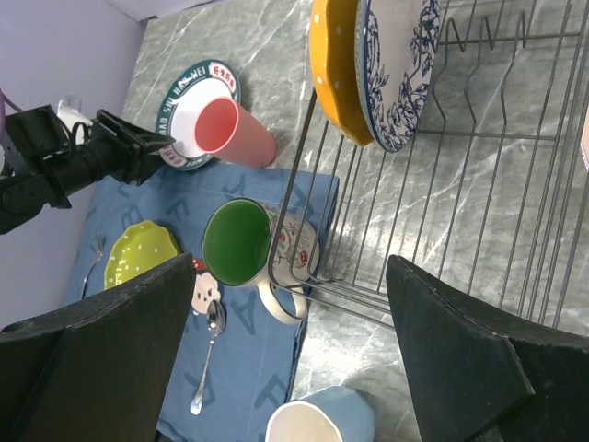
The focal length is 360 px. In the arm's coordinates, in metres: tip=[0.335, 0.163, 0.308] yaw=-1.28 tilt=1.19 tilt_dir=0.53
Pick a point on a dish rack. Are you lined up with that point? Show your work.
Dish rack: pixel (479, 202)
Where the gripper would land if lowered vertically: (438, 294)
Gap right in the picture ≈ 0.052 m
Gap up in the picture ≈ 0.096 m
Picture right, in the arm's axes = (cos(yaw), sin(yaw)) = (cos(-1.28), sin(-1.28)) = (0.287, -0.958)
Picture up, in the arm's axes = (-sin(yaw), cos(yaw)) = (0.958, 0.287)
Move = gap right × picture right + gap up × picture up = 0.052 × (0.287, -0.958) + 0.096 × (0.958, 0.287) = (0.107, -0.022) m
Target = tip + move = (0.335, 0.163) + (0.107, -0.022) = (0.442, 0.141) m
Distance to move = √(0.107² + (-0.022)²) = 0.109 m
Lined up (within 0.02 m)? 0.109 ≥ 0.02, so no
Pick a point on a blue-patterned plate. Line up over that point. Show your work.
Blue-patterned plate: pixel (398, 32)
Where the gripper would land if lowered vertically: (438, 294)
Gap right in the picture ≈ 0.008 m, after correcting for the viewing angle (in raw pixels, the point is left of the landing spot)
Gap up in the picture ≈ 0.246 m
Picture right, in the arm's axes = (cos(yaw), sin(yaw)) = (cos(-1.28), sin(-1.28)) = (0.287, -0.958)
Picture up, in the arm's axes = (-sin(yaw), cos(yaw)) = (0.958, 0.287)
Move = gap right × picture right + gap up × picture up = 0.008 × (0.287, -0.958) + 0.246 × (0.958, 0.287) = (0.238, 0.063) m
Target = tip + move = (0.335, 0.163) + (0.238, 0.063) = (0.573, 0.226) m
Distance to move = √(0.238² + 0.063²) = 0.246 m
Already lined up (within 0.02 m)? 0.246 ≥ 0.02, so no
